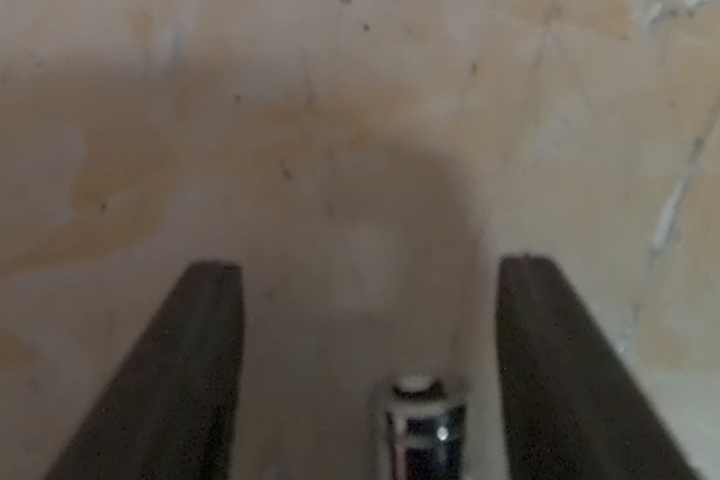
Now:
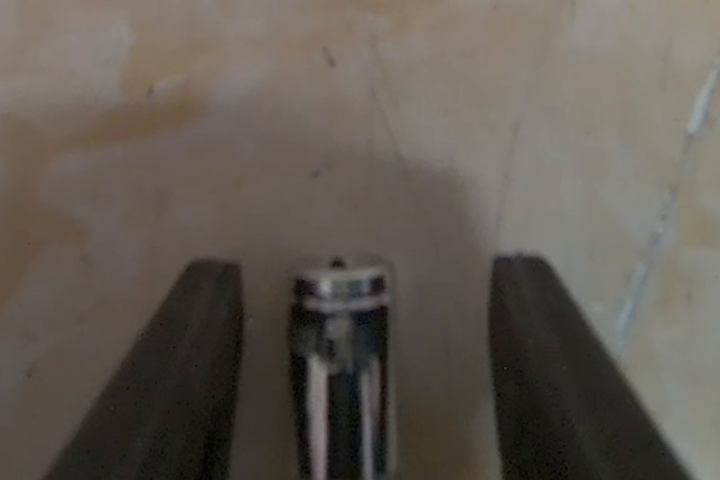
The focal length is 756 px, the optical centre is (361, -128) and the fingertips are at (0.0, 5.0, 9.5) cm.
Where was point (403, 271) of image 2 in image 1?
[361, 399]
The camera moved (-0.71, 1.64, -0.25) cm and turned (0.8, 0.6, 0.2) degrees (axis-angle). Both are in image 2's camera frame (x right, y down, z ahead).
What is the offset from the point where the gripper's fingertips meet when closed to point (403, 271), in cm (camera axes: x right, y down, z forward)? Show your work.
Match in image 1: (361, 399)
Lens distortion: small
With the camera's turn undone = (361, 399) rotated by (-0.8, -0.6, -0.2) degrees = (355, 415)
Parallax in y = 415 - 271 = 144 px
Pixels from centre = 415 - (-128) = 543 px
Depth = (focal length * move down - pixels from centre * move ahead) / parallax = (756 * 1.64 - 543 * (-0.25)) / 144 = (1239.84 - (-135.75)) / 144 = 1375.59 / 144 = 9.6 cm
Right of the camera ~ 0.5 cm
Down from the camera ~ 4.7 cm
From the fingertips = (right, down, depth) - fingertips = (0.5, 4.7, 9.6) - (0.0, 5.0, 9.5) = (0.5, -0.3, 0.1) cm
If I closed now, would that point be between the fingertips? yes
